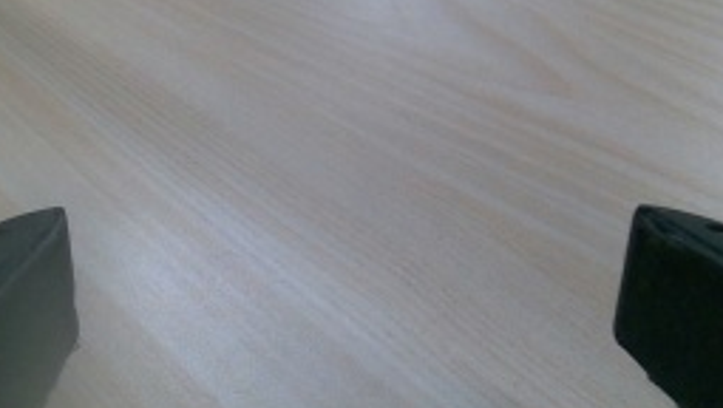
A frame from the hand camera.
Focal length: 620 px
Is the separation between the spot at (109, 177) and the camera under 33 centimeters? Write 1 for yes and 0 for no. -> 1
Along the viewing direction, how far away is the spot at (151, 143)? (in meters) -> 0.177
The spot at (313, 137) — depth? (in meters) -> 0.178
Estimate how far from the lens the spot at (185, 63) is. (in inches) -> 7.8
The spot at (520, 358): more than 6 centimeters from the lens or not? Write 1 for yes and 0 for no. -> 1
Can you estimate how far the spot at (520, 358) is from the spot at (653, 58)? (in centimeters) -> 11.0
